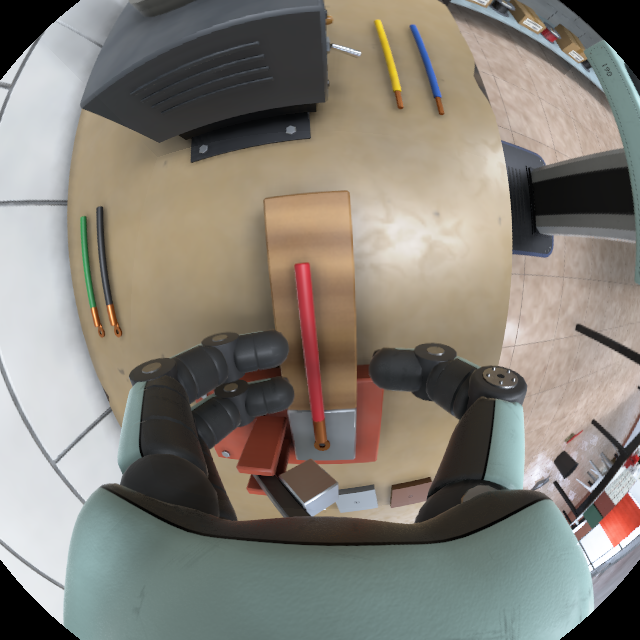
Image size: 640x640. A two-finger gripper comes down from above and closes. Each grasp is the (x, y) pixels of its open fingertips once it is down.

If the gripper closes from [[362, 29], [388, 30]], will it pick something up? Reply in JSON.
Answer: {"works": false, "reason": "off_balance"}

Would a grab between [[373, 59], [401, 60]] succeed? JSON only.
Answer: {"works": true}

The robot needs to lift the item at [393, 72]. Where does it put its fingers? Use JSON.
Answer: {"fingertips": [[375, 58], [399, 60]]}

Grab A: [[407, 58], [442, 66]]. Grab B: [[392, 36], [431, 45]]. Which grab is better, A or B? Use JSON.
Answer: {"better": "A", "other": "off_balance"}

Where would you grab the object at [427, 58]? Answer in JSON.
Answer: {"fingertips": [[414, 62], [437, 67]]}

